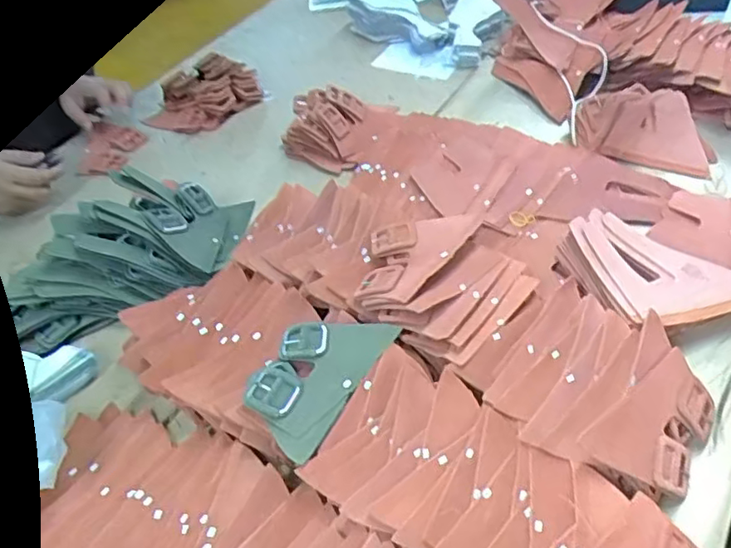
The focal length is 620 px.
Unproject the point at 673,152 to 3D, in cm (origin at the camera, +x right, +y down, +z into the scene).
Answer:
(42.7, -16.9, 86.6)

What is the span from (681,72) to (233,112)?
2.268 feet

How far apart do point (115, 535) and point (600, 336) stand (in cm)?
49.3

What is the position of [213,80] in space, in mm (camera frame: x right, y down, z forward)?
(-251, -319, 1027)

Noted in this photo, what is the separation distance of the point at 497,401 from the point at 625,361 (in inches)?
5.07

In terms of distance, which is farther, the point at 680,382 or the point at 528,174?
the point at 528,174

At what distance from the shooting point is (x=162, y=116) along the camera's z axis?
102.0cm

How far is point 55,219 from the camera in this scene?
770mm

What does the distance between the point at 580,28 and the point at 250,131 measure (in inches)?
21.75

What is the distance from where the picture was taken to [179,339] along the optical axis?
26.01 inches

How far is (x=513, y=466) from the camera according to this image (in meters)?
0.547

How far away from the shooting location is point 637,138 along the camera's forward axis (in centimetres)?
87.0

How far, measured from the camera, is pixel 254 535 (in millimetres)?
537

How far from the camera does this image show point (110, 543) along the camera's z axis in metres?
0.556

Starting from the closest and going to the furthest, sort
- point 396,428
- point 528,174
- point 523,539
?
point 523,539, point 396,428, point 528,174

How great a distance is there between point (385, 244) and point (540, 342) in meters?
0.195

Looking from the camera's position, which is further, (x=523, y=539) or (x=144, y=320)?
(x=144, y=320)

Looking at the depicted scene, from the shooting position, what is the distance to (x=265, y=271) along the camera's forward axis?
2.281ft

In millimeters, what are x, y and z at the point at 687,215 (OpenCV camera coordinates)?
(408, -74, 792)

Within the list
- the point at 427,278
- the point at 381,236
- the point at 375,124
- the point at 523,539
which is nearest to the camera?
the point at 523,539

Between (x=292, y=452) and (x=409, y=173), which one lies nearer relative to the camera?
(x=292, y=452)

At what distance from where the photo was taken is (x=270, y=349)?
647 mm

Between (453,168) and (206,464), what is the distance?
49.1 cm
